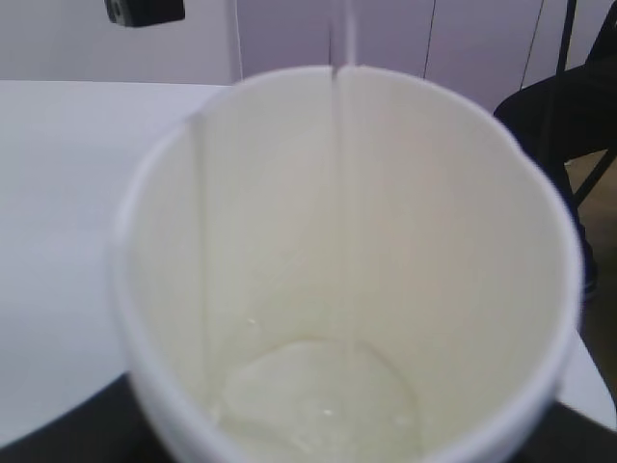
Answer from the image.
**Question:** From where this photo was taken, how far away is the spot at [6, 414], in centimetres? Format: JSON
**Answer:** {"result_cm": 19.5}

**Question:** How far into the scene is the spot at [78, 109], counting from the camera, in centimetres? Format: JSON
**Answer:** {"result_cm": 46.2}

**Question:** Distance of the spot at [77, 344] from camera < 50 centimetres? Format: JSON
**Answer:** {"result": true}

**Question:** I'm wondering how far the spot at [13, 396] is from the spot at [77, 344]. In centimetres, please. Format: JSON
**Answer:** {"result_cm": 3.5}

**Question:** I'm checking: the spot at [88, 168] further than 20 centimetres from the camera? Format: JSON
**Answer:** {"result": true}

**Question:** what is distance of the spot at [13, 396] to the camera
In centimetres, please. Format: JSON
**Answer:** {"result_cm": 20.3}

